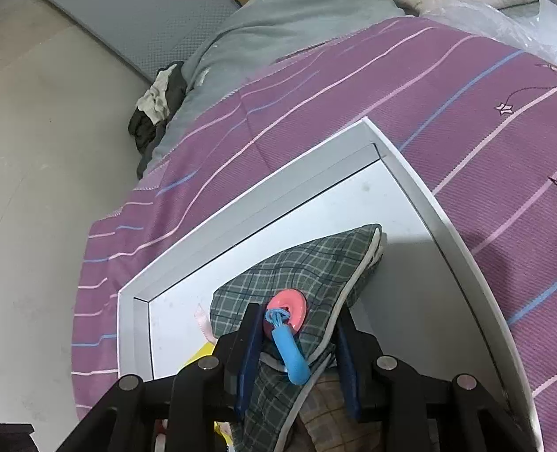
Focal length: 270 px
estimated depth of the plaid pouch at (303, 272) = 123 millimetres
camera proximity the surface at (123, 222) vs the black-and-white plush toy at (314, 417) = black-and-white plush toy not found
